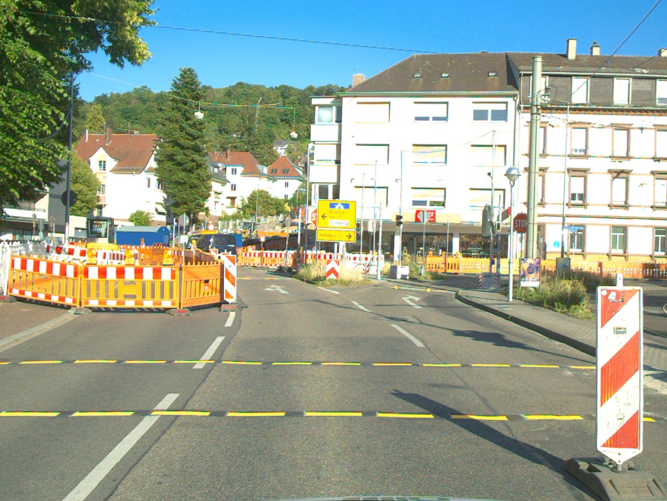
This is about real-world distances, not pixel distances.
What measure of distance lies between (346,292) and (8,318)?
1166cm

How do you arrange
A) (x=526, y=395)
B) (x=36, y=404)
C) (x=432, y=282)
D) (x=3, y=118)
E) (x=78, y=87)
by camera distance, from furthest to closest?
(x=432, y=282)
(x=78, y=87)
(x=3, y=118)
(x=526, y=395)
(x=36, y=404)

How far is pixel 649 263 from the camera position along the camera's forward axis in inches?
1610

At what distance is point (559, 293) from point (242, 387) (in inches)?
475

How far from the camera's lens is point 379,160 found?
1952 inches

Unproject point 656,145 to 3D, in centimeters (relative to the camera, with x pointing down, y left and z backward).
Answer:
(-716, -2303, -4704)

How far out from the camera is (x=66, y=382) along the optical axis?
7632mm

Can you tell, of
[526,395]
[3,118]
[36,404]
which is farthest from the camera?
[3,118]

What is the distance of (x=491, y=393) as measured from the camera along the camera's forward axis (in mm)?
7147

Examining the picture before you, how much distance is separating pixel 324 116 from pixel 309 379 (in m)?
44.9

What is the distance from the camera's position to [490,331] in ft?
41.3

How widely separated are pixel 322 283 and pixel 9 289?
1268 cm

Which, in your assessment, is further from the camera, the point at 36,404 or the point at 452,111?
the point at 452,111

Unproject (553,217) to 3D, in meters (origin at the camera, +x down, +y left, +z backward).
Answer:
(-2.24, -15.61, -47.22)

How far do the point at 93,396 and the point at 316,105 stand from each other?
45901 millimetres

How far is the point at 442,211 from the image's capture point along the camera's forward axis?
159 feet

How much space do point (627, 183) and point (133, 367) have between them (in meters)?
45.4

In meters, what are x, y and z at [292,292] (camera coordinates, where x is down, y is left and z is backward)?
(1.33, 1.35, -22.30)

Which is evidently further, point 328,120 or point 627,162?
point 328,120

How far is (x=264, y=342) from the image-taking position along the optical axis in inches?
424

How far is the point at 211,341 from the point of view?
35.4 feet

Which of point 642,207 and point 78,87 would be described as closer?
point 78,87

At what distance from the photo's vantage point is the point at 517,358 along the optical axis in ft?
31.1
